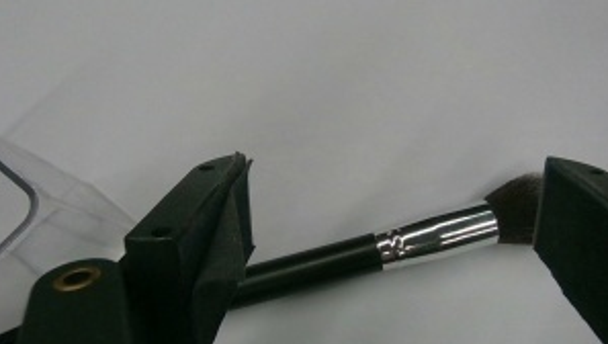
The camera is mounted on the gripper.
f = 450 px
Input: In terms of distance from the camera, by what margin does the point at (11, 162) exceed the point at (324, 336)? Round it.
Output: 4 centimetres
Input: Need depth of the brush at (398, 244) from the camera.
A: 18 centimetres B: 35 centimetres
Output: A
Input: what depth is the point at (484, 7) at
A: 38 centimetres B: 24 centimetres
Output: B
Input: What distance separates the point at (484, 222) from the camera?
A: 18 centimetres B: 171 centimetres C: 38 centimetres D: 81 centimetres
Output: A
